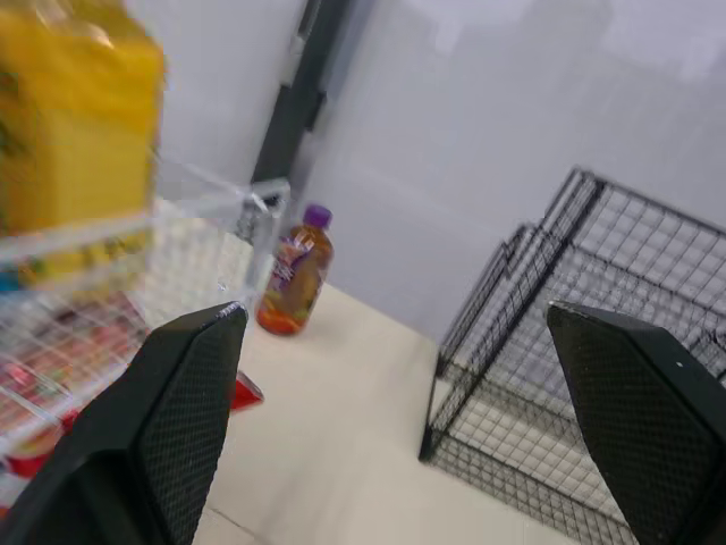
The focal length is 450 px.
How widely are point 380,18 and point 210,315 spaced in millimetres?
731

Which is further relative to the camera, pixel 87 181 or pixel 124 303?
pixel 124 303

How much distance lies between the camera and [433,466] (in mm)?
418

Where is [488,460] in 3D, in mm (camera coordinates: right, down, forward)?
(126, 190, 451)

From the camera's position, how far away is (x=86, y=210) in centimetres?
18.2

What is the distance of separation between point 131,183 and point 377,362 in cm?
38.6

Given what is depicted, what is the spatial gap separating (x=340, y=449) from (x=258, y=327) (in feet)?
0.562

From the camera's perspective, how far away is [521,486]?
0.436m

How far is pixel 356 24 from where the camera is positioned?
2.300ft

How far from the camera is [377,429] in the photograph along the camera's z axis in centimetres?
43.2

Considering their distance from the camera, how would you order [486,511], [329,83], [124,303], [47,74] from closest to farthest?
[47,74]
[124,303]
[486,511]
[329,83]

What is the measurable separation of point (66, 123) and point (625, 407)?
19.7cm

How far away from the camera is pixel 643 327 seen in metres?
0.077

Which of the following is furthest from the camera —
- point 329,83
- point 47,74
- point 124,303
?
point 329,83

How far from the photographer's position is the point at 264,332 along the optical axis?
0.497 m

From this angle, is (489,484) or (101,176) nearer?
(101,176)

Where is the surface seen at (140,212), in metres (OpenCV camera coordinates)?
(-0.102, -0.028, 0.198)

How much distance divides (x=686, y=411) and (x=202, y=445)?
0.246 ft

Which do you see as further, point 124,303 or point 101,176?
point 124,303

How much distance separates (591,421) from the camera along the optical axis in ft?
0.278

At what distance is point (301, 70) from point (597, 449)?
2.457ft

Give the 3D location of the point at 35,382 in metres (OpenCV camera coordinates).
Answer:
(-0.150, 0.049, 0.198)

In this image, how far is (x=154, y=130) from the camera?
18.4 cm
